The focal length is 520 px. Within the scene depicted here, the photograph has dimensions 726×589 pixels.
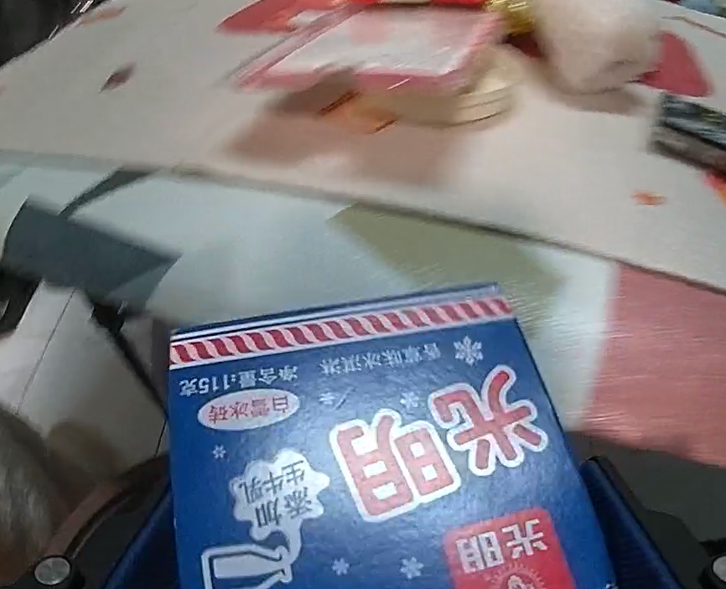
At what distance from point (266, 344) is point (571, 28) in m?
0.231

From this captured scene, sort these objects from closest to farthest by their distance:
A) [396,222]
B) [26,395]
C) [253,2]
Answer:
[396,222] → [253,2] → [26,395]

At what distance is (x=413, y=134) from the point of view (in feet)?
0.748

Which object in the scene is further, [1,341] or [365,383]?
[1,341]

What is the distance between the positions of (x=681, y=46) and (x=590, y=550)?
1.406 feet

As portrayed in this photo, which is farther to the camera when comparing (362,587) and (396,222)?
(396,222)

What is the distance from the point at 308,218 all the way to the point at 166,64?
221mm

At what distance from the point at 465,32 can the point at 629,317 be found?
0.556ft

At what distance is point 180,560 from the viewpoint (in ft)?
0.267

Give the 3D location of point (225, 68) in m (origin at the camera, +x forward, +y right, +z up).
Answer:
(0.303, -0.089, 0.147)

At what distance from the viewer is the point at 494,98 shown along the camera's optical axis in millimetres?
236

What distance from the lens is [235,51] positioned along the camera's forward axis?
0.324 meters

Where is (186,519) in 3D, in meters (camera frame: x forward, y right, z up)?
(0.087, -0.034, -0.042)

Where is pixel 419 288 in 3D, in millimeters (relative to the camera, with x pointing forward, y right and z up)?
(169, 19, 2)

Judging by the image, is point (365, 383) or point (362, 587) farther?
point (365, 383)

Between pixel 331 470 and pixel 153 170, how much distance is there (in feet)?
0.617

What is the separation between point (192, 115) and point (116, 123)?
2.05 inches

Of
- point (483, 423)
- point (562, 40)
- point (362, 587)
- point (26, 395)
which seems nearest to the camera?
point (362, 587)

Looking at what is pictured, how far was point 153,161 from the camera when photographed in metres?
0.232

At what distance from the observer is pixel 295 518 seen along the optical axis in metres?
0.088

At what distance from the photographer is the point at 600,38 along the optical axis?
0.223m

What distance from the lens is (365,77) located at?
0.193m

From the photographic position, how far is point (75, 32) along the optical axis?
44.0 centimetres
